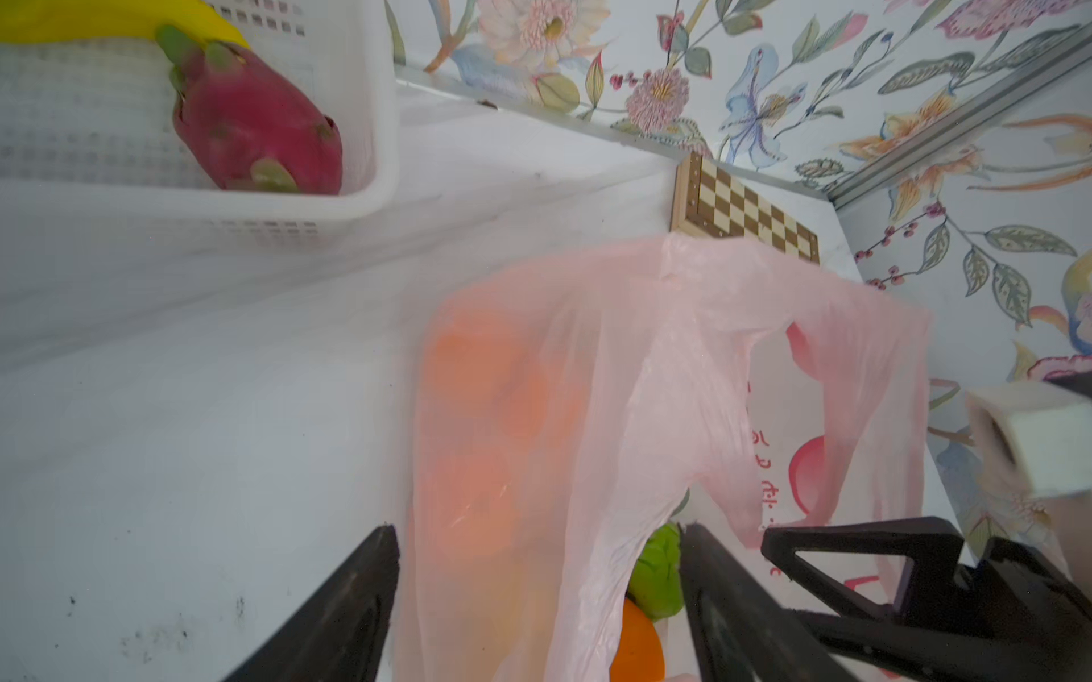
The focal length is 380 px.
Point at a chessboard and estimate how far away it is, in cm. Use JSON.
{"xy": [718, 207], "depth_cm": 49.4}
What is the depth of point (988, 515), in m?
0.56
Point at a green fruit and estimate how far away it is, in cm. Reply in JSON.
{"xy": [654, 590], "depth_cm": 25.6}
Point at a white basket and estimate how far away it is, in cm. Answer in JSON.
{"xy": [96, 157], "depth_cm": 25.7}
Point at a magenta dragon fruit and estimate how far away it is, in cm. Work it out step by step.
Pixel: (263, 140)
Endpoints: (202, 167), (278, 74)
Span in pixels = √((278 − 202)² + (167 − 74)²) = 120 px
Actual span ≈ 7.2 cm
Depth = focal length × actual span / span in pixels = 380 × 7.2 / 120 = 22.8 cm
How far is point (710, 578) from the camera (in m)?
0.08
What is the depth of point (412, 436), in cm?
28.8
